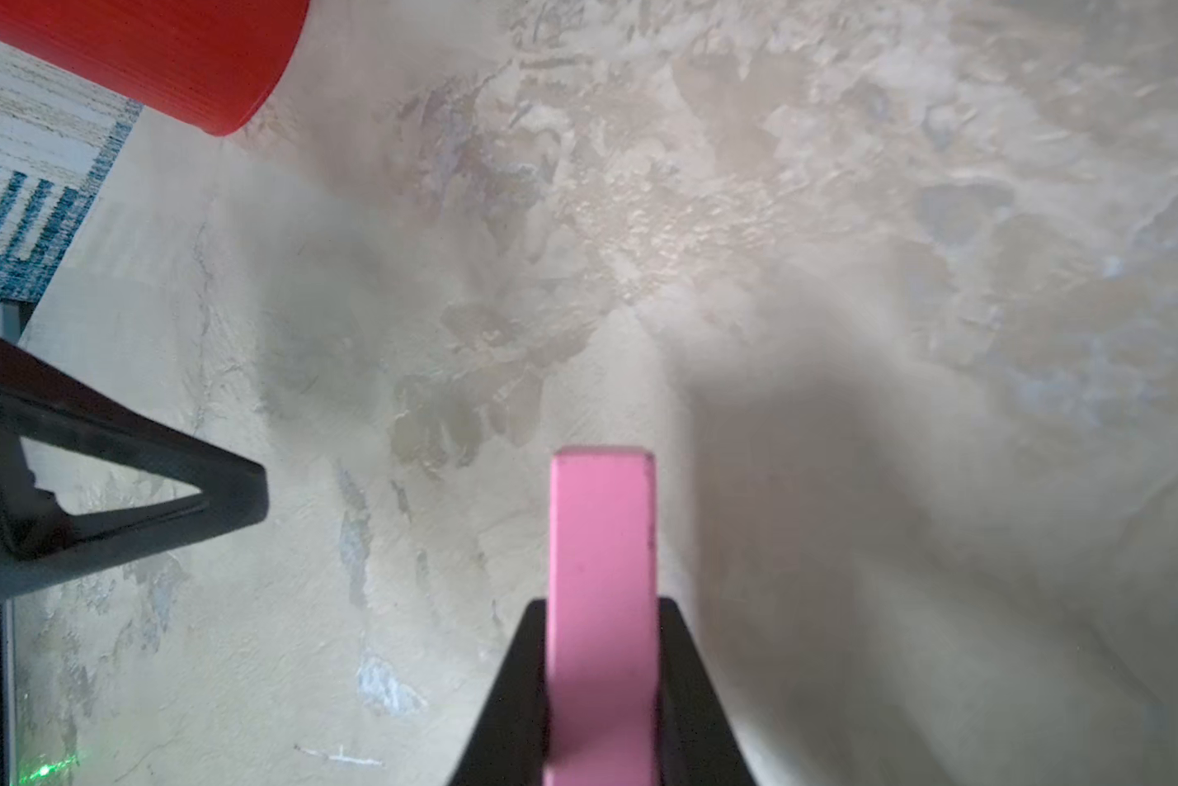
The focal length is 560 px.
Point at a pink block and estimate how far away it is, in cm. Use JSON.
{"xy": [600, 769], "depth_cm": 7.3}
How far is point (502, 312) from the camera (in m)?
0.156
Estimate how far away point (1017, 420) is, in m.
0.092
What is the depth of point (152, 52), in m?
0.227
